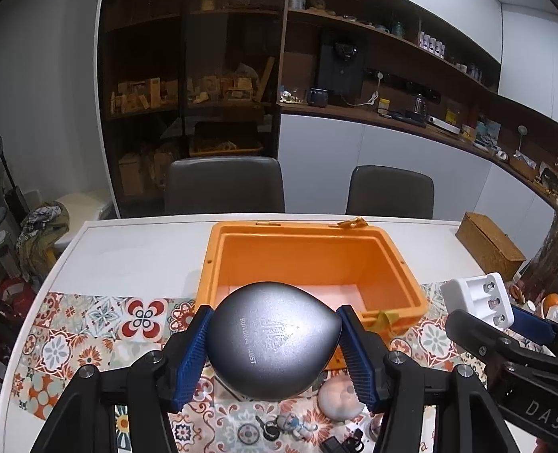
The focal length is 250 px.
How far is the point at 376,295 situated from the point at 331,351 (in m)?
0.342

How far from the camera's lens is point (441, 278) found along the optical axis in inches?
20.87

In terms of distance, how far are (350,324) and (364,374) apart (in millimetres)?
27

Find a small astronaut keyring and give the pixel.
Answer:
[292, 424]

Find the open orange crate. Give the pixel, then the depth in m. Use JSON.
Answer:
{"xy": [306, 270], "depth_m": 0.442}

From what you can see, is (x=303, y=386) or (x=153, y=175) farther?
(x=153, y=175)

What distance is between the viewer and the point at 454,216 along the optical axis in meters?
1.453

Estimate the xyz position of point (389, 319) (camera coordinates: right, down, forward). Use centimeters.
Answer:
(12.7, 10.3, 24.5)

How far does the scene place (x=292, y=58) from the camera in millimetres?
1176

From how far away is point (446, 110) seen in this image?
1.430 metres

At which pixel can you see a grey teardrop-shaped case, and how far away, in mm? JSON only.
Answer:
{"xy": [272, 348], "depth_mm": 87}

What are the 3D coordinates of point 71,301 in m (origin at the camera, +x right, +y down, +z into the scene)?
(-0.449, 0.150, 0.370)

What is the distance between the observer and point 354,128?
1037 millimetres

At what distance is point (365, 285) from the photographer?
1.437ft

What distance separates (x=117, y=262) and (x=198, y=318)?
1.710 feet

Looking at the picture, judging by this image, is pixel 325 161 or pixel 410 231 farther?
pixel 325 161

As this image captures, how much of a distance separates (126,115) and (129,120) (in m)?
0.199

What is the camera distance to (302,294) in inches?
4.19

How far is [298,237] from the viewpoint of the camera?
400 millimetres

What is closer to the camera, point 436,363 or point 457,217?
point 436,363
